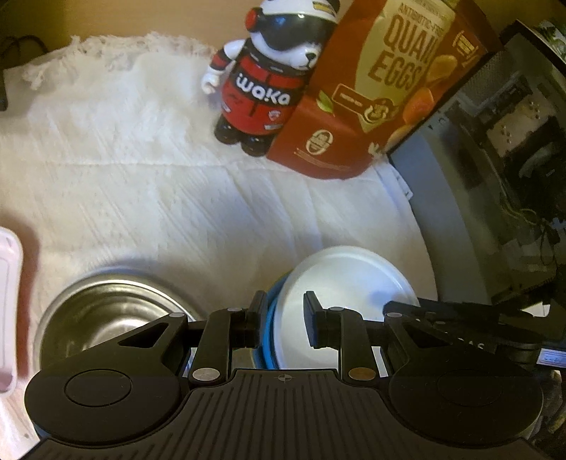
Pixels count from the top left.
### quick q: the surface at (163,357) under 0.04 metres from the cam?
no

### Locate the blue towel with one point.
not in this picture

